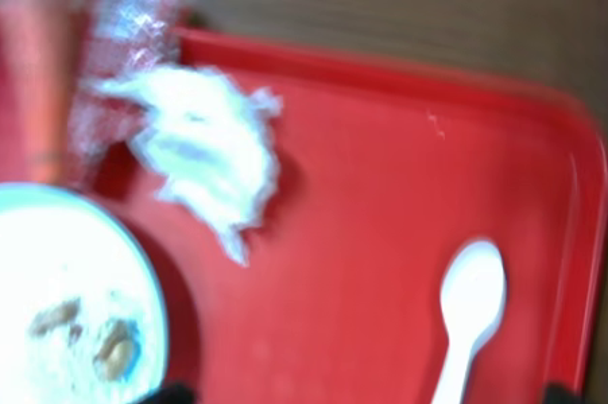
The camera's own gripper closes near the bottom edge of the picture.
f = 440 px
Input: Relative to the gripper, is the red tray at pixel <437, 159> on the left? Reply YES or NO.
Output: NO.
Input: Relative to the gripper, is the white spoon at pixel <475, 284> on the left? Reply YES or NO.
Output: NO.
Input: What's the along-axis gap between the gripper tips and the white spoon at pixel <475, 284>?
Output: Roughly 5.5 in ahead of the tips.
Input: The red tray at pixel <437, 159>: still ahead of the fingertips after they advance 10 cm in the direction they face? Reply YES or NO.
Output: YES.
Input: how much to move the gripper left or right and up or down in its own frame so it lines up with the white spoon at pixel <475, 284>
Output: Shift 2.4 in right and 2.1 in down.
